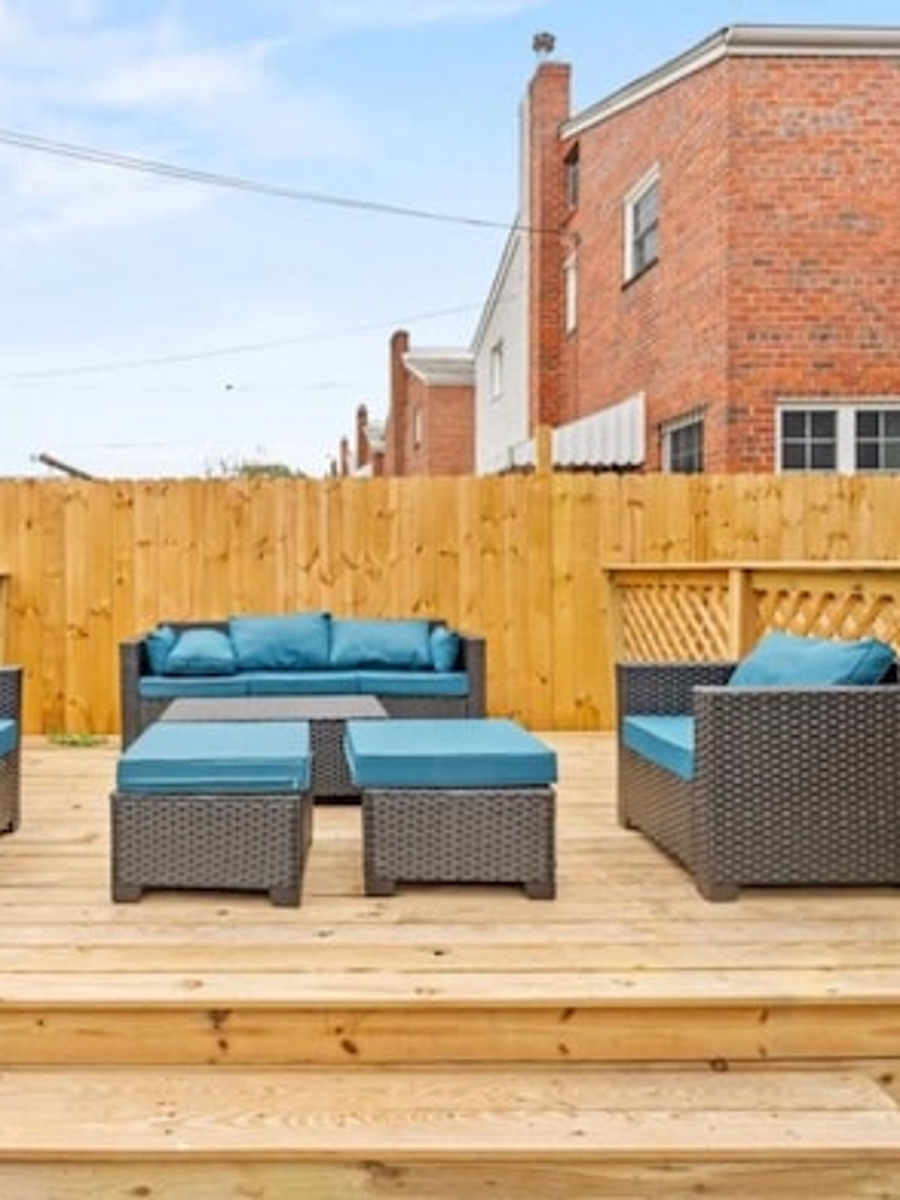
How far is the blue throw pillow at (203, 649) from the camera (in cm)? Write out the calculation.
Edge pixels: (161, 667), (237, 667)
Actual size ≈ 39.0 cm
Apparent size = 237 - 161 = 76 px
Focal length ≈ 1120 px
Distance from the camera = focal length × actual size / apparent size = 1120 × 39.0 / 76 = 574.7 cm
